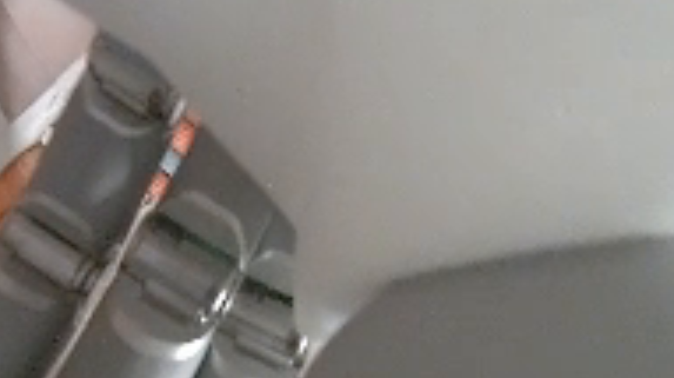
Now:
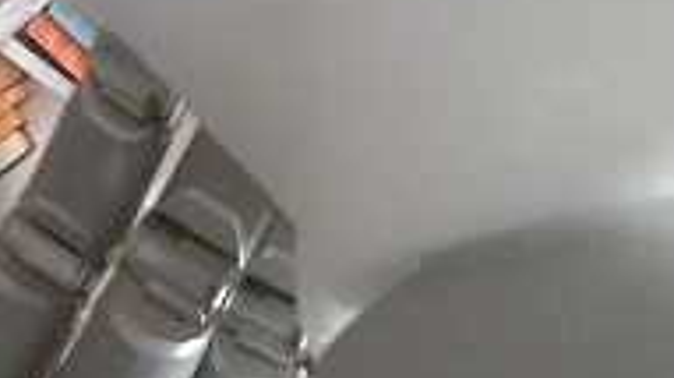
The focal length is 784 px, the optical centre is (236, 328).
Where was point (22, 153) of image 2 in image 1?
hidden
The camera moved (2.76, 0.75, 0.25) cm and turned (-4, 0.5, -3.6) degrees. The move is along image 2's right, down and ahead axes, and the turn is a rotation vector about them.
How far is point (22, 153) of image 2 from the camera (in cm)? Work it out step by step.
In image 1: hidden, so can't triangulate
Estimated depth ≈ 56.8 cm
